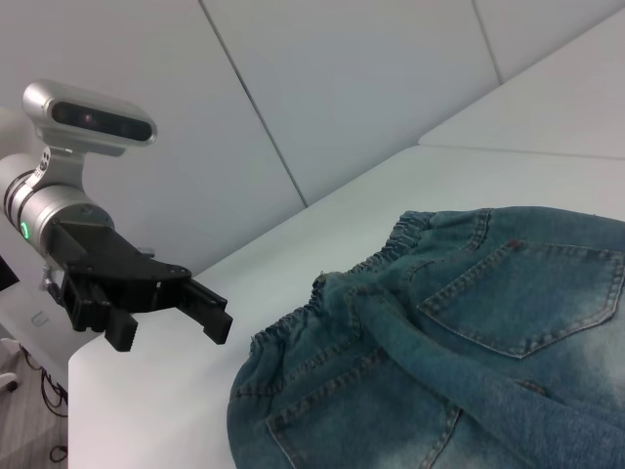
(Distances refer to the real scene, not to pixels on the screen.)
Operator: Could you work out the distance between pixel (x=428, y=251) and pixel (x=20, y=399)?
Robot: 2.492 meters
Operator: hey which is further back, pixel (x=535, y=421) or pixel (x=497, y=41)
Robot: pixel (x=497, y=41)
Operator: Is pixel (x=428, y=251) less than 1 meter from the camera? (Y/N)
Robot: Y
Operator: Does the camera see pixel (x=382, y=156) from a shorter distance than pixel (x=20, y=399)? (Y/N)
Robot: Y
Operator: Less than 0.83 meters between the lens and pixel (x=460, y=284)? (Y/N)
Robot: Y
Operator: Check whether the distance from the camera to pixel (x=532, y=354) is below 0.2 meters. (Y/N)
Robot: N
